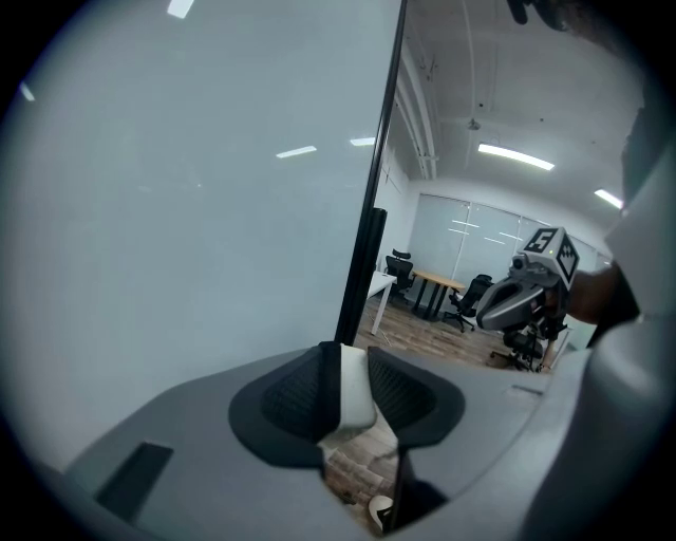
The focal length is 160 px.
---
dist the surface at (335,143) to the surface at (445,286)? 3.42 meters.
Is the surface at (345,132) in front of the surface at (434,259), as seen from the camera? Yes.
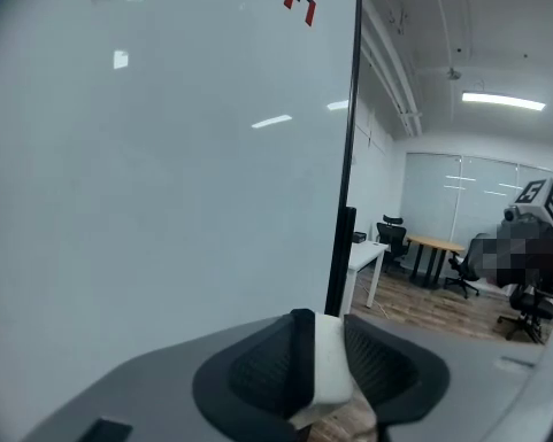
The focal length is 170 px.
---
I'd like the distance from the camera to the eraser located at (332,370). 0.08 meters.
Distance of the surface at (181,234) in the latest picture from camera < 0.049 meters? No.
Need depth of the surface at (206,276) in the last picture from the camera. 0.13 meters.
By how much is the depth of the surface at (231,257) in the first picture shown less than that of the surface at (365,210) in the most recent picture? 2.38 meters.
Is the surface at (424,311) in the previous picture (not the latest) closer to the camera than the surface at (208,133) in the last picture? No.
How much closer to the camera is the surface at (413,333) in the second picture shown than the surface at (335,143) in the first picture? 0.04 meters.
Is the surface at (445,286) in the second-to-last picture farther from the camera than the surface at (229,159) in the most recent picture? Yes.
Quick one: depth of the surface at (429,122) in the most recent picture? 2.41 meters.
